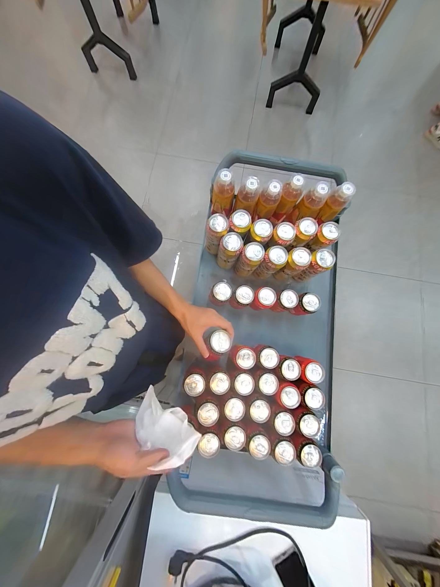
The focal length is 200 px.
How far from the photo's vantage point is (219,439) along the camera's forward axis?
501 mm

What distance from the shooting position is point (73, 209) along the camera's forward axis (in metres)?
0.212

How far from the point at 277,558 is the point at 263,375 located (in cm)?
50.6

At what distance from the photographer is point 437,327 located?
149.1 centimetres

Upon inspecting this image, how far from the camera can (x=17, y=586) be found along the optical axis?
16.05 inches

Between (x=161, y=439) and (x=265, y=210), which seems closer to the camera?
(x=161, y=439)

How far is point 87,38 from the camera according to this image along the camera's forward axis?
1.679 m

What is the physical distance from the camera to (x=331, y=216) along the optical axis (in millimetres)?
622

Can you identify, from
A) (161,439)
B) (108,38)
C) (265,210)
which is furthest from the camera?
(108,38)

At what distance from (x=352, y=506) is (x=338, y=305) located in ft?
3.770

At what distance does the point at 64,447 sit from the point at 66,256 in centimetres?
30.8

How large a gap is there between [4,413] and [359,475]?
189.7cm

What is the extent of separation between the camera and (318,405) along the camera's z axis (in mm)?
523

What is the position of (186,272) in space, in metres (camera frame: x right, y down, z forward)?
(-0.267, -0.171, 1.573)

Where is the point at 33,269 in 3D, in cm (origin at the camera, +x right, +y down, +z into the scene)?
(-18.4, -2.4, 19.2)

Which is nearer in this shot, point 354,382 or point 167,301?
point 167,301

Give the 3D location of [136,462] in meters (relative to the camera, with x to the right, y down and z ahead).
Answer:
(-0.133, 0.270, 0.312)

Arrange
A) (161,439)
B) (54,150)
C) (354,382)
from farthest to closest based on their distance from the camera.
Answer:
(354,382), (161,439), (54,150)

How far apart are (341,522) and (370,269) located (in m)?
1.786

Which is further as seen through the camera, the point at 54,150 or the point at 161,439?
the point at 161,439

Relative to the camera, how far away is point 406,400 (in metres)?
1.426

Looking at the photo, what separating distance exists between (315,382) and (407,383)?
149.4 cm

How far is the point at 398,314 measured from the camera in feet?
4.956
